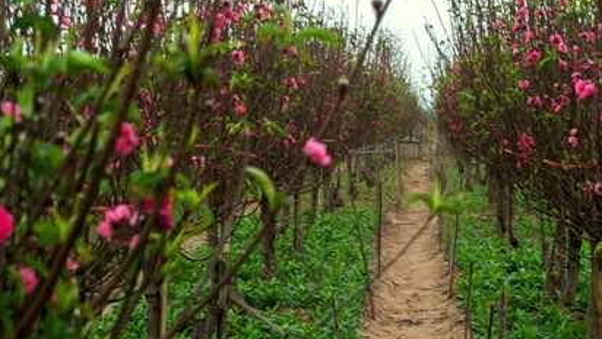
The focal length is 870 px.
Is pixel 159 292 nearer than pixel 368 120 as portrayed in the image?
Yes

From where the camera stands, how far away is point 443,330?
9.38 m

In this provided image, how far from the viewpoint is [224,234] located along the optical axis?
2661 mm

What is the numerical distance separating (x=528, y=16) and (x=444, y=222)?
6829 mm

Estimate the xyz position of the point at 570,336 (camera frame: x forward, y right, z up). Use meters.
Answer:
(7.93, 2.49, -1.55)

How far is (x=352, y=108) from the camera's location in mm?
13777

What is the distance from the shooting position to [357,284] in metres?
10.2

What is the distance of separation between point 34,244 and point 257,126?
5036mm

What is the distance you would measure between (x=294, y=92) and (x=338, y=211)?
27.5 ft

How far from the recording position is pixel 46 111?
1975 millimetres

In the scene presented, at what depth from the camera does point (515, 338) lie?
8.09 meters

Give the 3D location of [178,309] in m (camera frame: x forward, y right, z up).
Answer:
(8.33, -1.15, -1.32)

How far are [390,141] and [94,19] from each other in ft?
80.4

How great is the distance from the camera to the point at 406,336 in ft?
30.8

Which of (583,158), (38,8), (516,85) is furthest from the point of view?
(516,85)

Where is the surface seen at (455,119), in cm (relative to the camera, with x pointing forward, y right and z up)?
(1526, 272, 89)

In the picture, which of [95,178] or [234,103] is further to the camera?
[234,103]

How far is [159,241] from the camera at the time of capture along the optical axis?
1816 mm

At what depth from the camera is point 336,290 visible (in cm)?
995

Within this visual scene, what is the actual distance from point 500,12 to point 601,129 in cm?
438

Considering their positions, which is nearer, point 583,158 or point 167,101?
point 167,101

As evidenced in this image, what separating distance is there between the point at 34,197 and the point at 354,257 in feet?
33.9

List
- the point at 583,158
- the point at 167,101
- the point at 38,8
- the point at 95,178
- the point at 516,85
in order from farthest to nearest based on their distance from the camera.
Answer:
the point at 516,85 > the point at 583,158 > the point at 167,101 > the point at 38,8 > the point at 95,178
